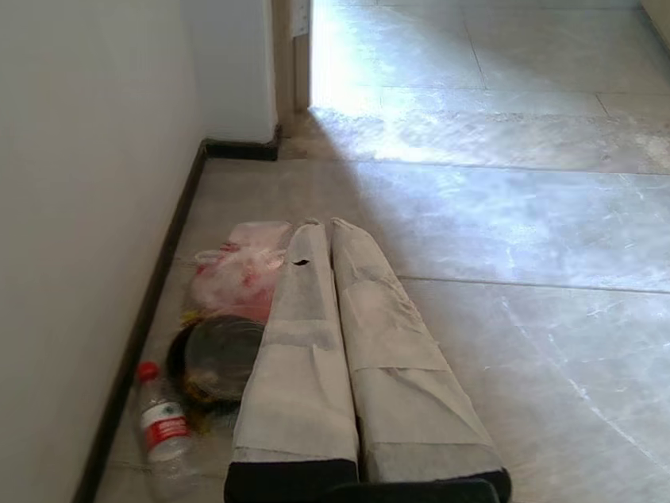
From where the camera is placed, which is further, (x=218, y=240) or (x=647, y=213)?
(x=647, y=213)

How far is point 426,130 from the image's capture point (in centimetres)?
138.2

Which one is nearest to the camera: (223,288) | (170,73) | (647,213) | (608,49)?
(223,288)

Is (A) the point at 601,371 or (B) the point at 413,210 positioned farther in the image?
(B) the point at 413,210

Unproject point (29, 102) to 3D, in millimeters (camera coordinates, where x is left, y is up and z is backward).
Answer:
(322, 158, -518)

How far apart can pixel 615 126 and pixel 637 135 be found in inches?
2.24

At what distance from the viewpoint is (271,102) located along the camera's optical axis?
1.201m

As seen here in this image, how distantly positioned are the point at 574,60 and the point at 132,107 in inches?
56.44

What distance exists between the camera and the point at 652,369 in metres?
0.901

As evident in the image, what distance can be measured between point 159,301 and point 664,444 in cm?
84.8

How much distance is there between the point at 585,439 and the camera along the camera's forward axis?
0.806m

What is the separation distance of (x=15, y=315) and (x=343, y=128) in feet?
3.327

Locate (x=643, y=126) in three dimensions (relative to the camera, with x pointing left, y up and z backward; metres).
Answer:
(-0.792, 0.321, -1.429)

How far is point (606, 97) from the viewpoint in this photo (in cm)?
153.4

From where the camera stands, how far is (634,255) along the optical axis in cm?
108.7

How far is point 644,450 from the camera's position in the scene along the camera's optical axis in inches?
31.51

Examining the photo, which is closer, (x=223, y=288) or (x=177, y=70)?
(x=223, y=288)

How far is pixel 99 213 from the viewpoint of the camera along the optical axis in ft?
2.288

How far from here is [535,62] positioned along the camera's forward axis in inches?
66.22

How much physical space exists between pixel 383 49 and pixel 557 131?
633mm

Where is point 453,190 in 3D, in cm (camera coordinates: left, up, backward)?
(-26.5, 13.7, -121.3)

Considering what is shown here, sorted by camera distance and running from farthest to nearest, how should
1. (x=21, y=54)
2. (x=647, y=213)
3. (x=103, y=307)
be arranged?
(x=647, y=213)
(x=103, y=307)
(x=21, y=54)

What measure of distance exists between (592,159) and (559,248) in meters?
0.354
